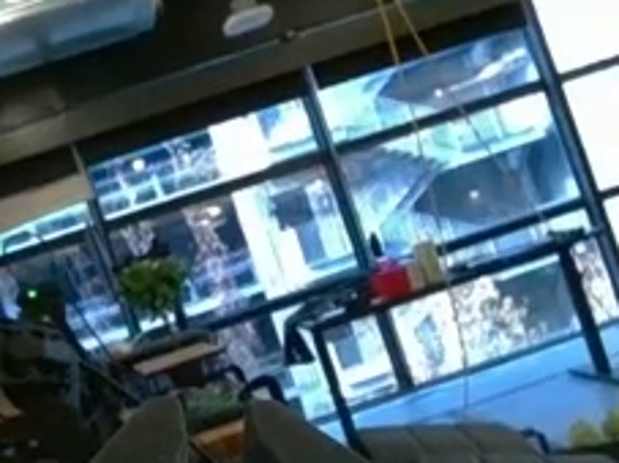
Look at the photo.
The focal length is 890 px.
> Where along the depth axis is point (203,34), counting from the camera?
4.11 m
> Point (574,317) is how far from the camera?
4.16 m
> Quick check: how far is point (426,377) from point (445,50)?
1.53 m
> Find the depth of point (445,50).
4.36 m
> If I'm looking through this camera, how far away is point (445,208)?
4.26 m
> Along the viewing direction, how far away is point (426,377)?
3.99 m
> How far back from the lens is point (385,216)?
4.21 m
